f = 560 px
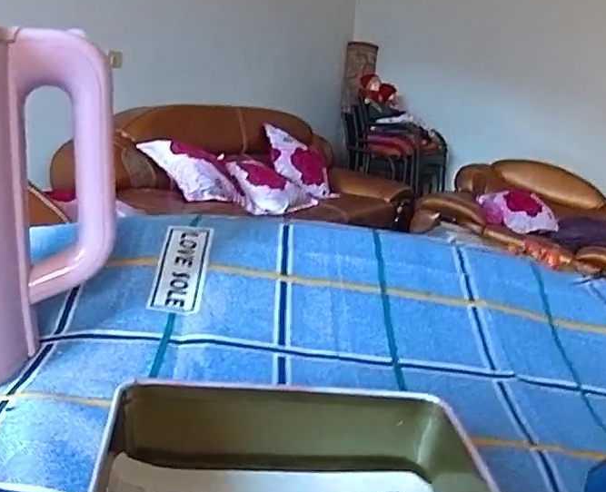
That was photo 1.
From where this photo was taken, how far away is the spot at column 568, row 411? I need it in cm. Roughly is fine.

About 35 centimeters.

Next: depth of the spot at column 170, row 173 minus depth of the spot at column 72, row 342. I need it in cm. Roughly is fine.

About 200 centimeters.

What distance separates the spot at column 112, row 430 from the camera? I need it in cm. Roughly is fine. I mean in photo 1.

About 19 centimeters.

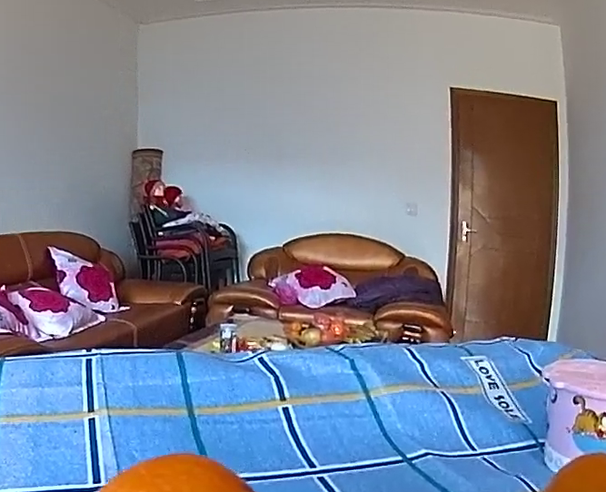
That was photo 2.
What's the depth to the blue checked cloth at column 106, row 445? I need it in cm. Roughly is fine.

About 35 centimeters.

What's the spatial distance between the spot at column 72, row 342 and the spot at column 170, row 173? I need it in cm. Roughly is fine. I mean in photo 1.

About 208 centimeters.

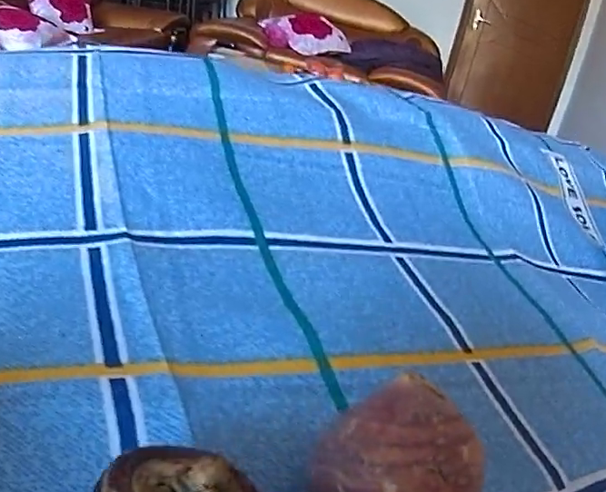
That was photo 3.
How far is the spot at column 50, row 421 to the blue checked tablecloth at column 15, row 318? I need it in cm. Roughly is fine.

About 5 centimeters.

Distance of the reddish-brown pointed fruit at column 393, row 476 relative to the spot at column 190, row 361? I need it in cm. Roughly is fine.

About 9 centimeters.

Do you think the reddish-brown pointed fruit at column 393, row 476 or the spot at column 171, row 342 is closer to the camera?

The reddish-brown pointed fruit at column 393, row 476.

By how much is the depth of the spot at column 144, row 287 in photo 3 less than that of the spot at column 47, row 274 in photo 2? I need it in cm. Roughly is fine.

268 centimeters.

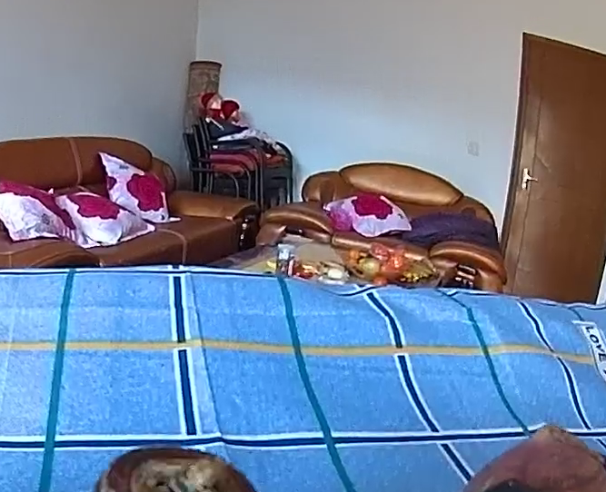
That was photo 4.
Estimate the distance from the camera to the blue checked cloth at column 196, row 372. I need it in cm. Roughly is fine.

About 33 centimeters.

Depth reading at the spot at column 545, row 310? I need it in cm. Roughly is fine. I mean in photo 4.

About 49 centimeters.

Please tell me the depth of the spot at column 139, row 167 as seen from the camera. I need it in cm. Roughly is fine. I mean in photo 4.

About 332 centimeters.

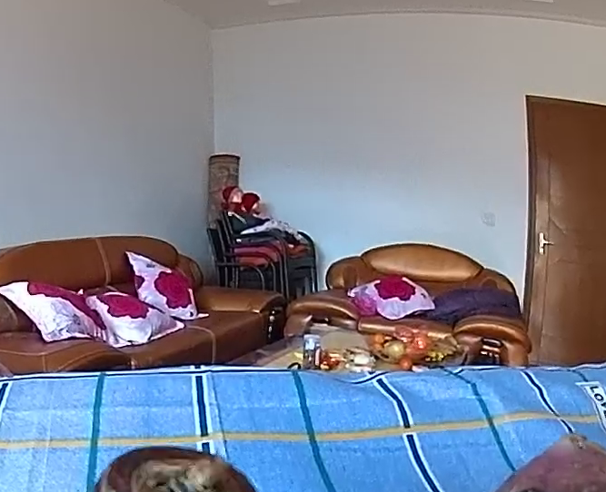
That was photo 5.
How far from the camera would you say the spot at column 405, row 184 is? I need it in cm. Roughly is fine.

About 435 centimeters.

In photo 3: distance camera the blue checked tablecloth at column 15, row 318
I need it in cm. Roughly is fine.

About 18 centimeters.

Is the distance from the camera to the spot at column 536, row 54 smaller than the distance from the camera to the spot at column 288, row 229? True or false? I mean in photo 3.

False.

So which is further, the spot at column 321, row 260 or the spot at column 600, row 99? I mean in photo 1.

The spot at column 600, row 99.

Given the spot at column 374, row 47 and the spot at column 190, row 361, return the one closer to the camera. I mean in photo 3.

The spot at column 190, row 361.

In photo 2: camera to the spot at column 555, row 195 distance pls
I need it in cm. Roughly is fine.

About 421 centimeters.

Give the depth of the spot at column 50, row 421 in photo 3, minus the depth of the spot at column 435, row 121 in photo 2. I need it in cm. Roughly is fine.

-418 centimeters.

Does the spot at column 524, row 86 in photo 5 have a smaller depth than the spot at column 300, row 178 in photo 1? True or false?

False.

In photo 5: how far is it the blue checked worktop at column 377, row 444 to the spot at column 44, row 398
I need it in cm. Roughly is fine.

About 25 centimeters.

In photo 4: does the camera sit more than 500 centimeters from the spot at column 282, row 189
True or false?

False.

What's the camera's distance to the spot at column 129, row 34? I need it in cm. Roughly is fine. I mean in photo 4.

About 364 centimeters.

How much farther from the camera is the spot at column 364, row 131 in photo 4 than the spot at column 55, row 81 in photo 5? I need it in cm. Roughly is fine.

127 centimeters.

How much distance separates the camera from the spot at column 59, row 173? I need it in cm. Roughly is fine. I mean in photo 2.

About 361 centimeters.

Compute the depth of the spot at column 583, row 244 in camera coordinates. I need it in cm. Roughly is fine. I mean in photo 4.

About 403 centimeters.

